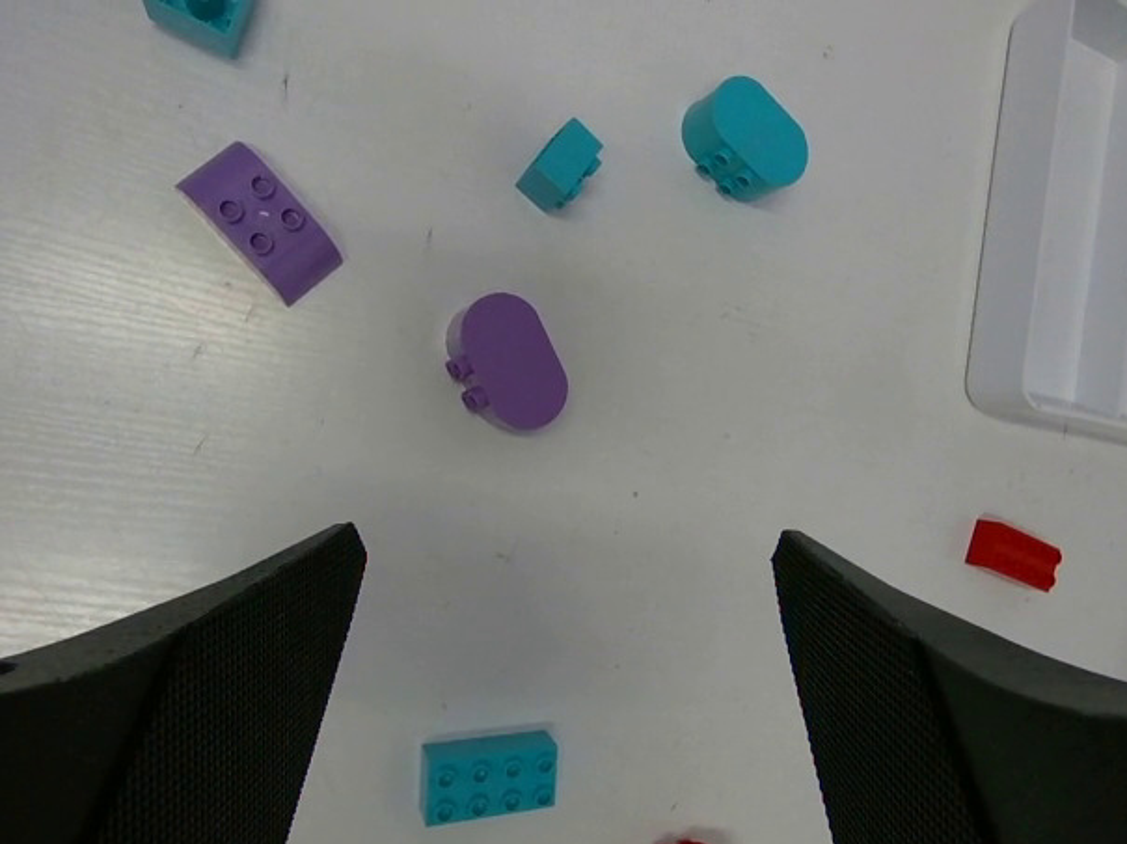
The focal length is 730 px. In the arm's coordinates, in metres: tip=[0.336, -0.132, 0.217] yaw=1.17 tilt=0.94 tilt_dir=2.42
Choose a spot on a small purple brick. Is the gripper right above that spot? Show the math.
Small purple brick: at (243, 196)
Where the gripper would land: (408, 486)
Offset right in the image ≈ -0.070 m
Offset up in the image ≈ 0.117 m
Image right, in the arm's axes = (cos(yaw), sin(yaw)) = (cos(1.17), sin(1.17)) = (0.390, 0.921)
Image up, in the arm's axes = (-sin(yaw), cos(yaw)) = (-0.921, 0.390)
Move = offset right × image right + offset up × image up = -0.070 × (0.390, 0.921) + 0.117 × (-0.921, 0.390) = (-0.135, -0.019) m
Target = tip + move = (0.336, -0.132) + (-0.135, -0.019) = (0.201, -0.151) m
Length of the move = √((-0.135)² + (-0.019)²) = 0.136 m
Lined up (within 0.02 m)? 0.136 ≥ 0.02, so no
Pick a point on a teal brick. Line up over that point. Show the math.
Teal brick: at (481, 777)
Where the gripper would land: (408, 486)
Offset right in the image ≈ 0.031 m
Offset up in the image ≈ -0.136 m
Image right, in the arm's axes = (cos(yaw), sin(yaw)) = (cos(1.17), sin(1.17)) = (0.390, 0.921)
Image up, in the arm's axes = (-sin(yaw), cos(yaw)) = (-0.921, 0.390)
Move = offset right × image right + offset up × image up = 0.031 × (0.390, 0.921) + (-0.136) × (-0.921, 0.390) = (0.137, -0.024) m
Target = tip + move = (0.336, -0.132) + (0.137, -0.024) = (0.473, -0.156) m
Length of the move = √(0.137² + (-0.024)²) = 0.139 m
Lined up before moving (within 0.02 m)? 0.139 ≥ 0.02, so no
